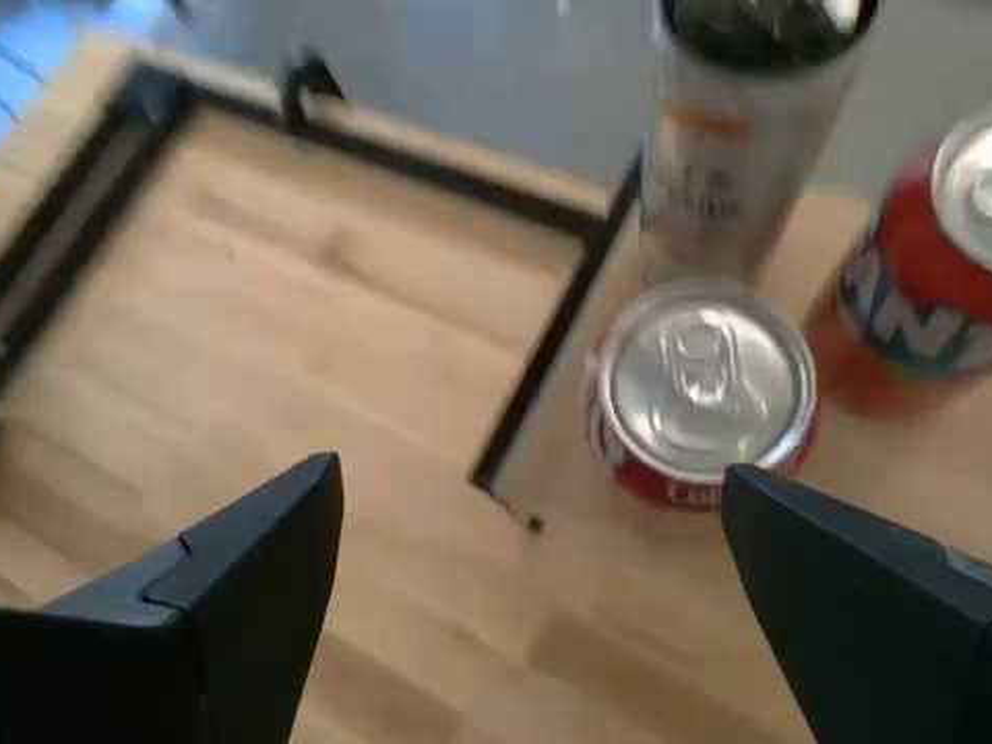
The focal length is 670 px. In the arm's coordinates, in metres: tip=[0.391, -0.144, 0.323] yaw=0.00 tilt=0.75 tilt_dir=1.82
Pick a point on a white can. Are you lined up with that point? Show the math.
White can: pixel (747, 114)
Going straight down, the gripper lands at: (622, 590)
Offset right in the image ≈ 0.049 m
Offset up in the image ≈ 0.103 m
Image right, in the arm's axes = (cos(yaw), sin(yaw)) = (cos(0.00), sin(0.00)) = (1.000, 0.000)
Image up, in the arm's axes = (-sin(yaw), cos(yaw)) = (0.000, 1.000)
Move = offset right × image right + offset up × image up = 0.049 × (1.000, 0.000) + 0.103 × (0.000, 1.000) = (0.049, 0.103) m
New position = tip + move = (0.391, -0.144) + (0.049, 0.103) = (0.440, -0.041) m
Distance to move = √(0.049² + 0.103²) = 0.114 m
Lined up (within 0.02 m)? 0.114 ≥ 0.02, so no
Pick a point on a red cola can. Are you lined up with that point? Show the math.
Red cola can: pixel (701, 389)
Going straight down, the gripper lands at: (622, 590)
Offset right in the image ≈ 0.032 m
Offset up in the image ≈ 0.036 m
Image right, in the arm's axes = (cos(yaw), sin(yaw)) = (cos(0.00), sin(0.00)) = (1.000, 0.000)
Image up, in the arm's axes = (-sin(yaw), cos(yaw)) = (0.000, 1.000)
Move = offset right × image right + offset up × image up = 0.032 × (1.000, 0.000) + 0.036 × (0.000, 1.000) = (0.032, 0.036) m
New position = tip + move = (0.391, -0.144) + (0.032, 0.036) = (0.423, -0.108) m
Distance to move = √(0.032² + 0.036²) = 0.048 m
Lined up (within 0.02 m)? 0.048 ≥ 0.02, so no
